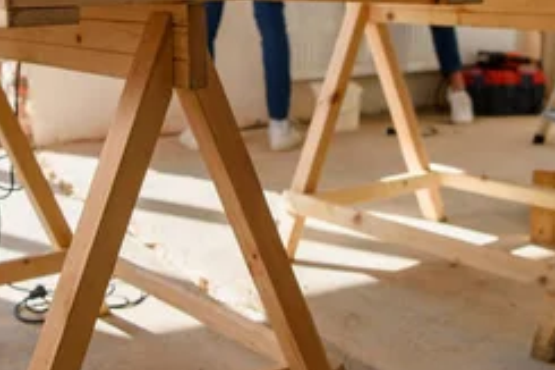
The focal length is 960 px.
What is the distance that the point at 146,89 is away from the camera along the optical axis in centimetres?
119

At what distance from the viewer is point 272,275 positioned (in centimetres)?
136

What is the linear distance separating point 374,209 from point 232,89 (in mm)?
1406

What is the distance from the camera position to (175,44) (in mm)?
1211

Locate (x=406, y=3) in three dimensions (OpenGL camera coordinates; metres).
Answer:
(0.29, 0.40, -2.11)

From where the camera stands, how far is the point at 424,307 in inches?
82.6

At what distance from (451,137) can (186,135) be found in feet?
3.73

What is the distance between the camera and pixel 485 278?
231 cm

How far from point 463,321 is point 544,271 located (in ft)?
0.68

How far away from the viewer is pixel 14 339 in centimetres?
197

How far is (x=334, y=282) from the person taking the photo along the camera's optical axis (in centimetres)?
226

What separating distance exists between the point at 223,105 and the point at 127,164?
16cm

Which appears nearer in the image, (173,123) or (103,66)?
(103,66)

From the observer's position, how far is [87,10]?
1332 millimetres

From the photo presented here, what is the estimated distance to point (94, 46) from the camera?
1359 mm

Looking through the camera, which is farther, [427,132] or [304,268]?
[427,132]

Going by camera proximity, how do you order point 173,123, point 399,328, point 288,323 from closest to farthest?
point 288,323, point 399,328, point 173,123

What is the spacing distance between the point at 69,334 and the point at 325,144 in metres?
1.29

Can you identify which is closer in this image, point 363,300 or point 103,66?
point 103,66

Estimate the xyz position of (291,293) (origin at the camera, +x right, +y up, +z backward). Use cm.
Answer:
(2, -15, -139)

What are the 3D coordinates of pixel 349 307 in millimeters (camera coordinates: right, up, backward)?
(154, -259, -2098)

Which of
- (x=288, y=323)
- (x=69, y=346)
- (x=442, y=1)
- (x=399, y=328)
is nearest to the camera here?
(x=69, y=346)

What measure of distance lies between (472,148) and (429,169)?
1.33 meters
